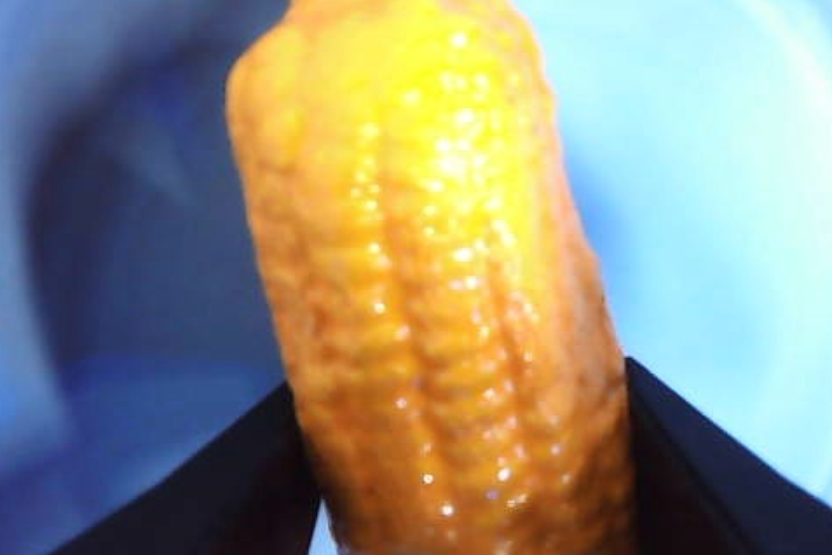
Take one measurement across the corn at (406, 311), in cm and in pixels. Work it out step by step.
Actual size ≈ 4.2 cm
Endpoints: (280, 344), (596, 262)
Size in the image = √((596 - 280)² + (344 - 262)²) = 326 px
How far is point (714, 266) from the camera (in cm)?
17.4
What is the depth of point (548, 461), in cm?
9.3
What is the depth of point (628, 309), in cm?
17.0
